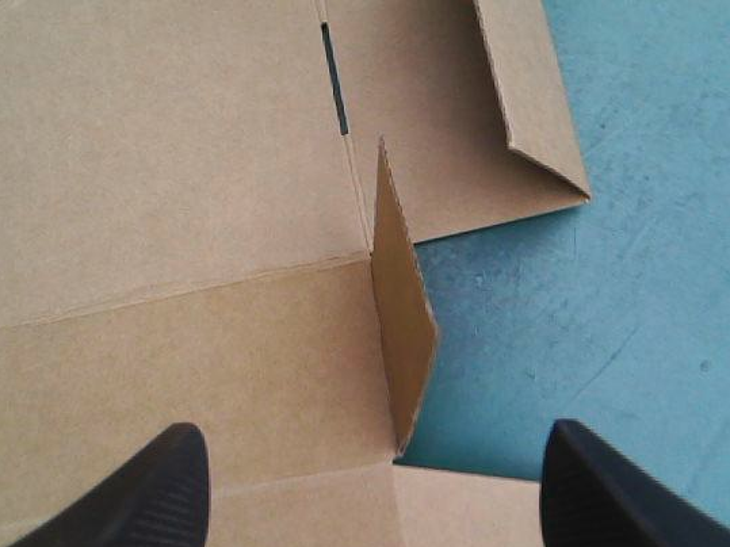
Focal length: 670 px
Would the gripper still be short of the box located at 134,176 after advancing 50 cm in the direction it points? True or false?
false

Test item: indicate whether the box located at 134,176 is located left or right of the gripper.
Confirmed: left.

